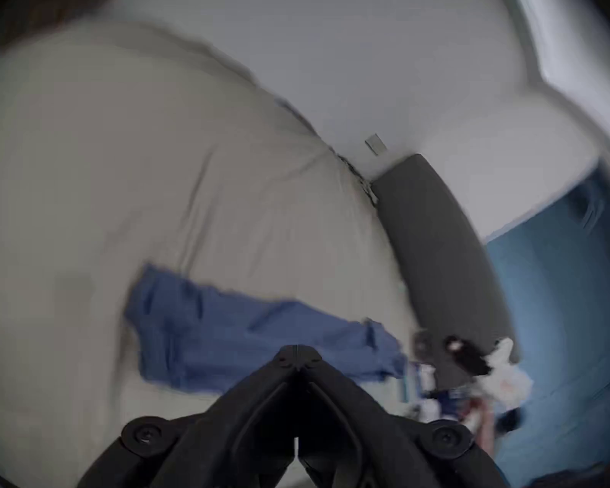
**Estimate the camera's range to the spot at pixel (410, 208).
[A] 2.1 m
[B] 1.3 m
[C] 3.3 m**
[B]

**Which is farther away in this picture, the spot at pixel (268, 352) or the spot at pixel (453, 273)?
[A] the spot at pixel (453, 273)
[B] the spot at pixel (268, 352)**
[A]

**hey which is further back, the spot at pixel (360, 132) or the spot at pixel (370, 183)
[A] the spot at pixel (360, 132)
[B] the spot at pixel (370, 183)**
[B]

